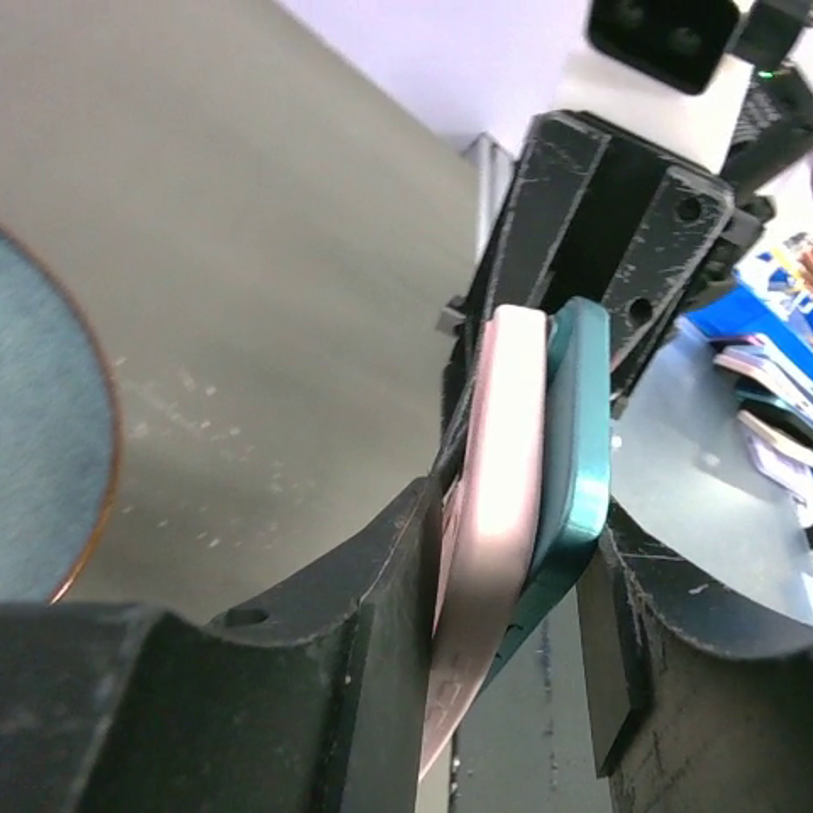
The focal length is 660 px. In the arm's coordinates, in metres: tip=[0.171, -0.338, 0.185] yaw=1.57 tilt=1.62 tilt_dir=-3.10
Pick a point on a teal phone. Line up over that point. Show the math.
Teal phone: pixel (578, 464)
Where the gripper would land: (200, 700)
Offset right in the image ≈ -0.012 m, ignoring height (the point only appears right of the landing spot because of the viewpoint)
Offset up in the image ≈ -0.019 m, ignoring height (the point only appears above the landing spot because of the viewpoint)
Image right, in the arm's axes = (cos(yaw), sin(yaw)) = (cos(1.57), sin(1.57)) = (0.001, 1.000)
Image up, in the arm's axes = (-sin(yaw), cos(yaw)) = (-1.000, 0.001)
Move = offset right × image right + offset up × image up = -0.012 × (0.001, 1.000) + (-0.019) × (-1.000, 0.001) = (0.019, -0.012) m
Goal = tip + move = (0.171, -0.338) + (0.019, -0.012) = (0.190, -0.350) m
Length of the move = √(0.019² + (-0.012)²) = 0.022 m
Lined up to begin with (within 0.02 m)? 0.022 ≥ 0.02, so no
